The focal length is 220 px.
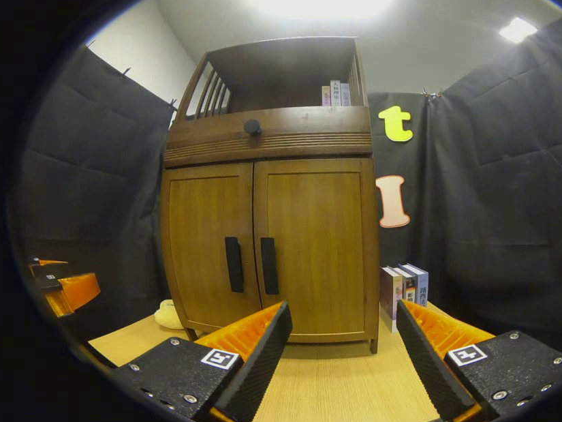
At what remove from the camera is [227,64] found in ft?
2.39

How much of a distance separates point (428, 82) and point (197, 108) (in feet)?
5.20

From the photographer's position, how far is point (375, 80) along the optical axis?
4.073ft

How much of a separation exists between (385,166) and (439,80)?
1.01m

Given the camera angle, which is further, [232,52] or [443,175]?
[443,175]

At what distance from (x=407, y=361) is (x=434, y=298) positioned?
68.1cm

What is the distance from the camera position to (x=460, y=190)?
0.76 m

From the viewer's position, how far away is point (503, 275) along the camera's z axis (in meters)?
0.44

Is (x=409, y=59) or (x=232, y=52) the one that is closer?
(x=232, y=52)

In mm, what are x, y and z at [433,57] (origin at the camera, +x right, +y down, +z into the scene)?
(1159, -1522, 1060)

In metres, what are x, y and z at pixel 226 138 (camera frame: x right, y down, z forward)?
(-0.152, -0.207, 0.533)

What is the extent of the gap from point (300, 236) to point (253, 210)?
5.04 inches

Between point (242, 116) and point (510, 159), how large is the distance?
943 millimetres

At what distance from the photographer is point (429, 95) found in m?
1.06

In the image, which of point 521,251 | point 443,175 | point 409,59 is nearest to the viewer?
point 521,251

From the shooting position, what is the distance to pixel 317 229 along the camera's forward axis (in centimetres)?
47.3

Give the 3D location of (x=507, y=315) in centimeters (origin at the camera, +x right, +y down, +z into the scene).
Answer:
(75.1, 45.9, 36.1)

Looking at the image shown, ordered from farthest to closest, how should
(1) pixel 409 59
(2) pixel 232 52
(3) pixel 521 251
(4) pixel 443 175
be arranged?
1. (1) pixel 409 59
2. (4) pixel 443 175
3. (2) pixel 232 52
4. (3) pixel 521 251

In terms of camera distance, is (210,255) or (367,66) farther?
(367,66)

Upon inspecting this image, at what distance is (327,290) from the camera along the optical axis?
0.47 meters

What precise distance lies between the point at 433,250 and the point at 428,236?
99mm

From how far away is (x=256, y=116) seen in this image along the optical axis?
20.76 inches

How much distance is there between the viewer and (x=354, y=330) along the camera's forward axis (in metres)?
0.46
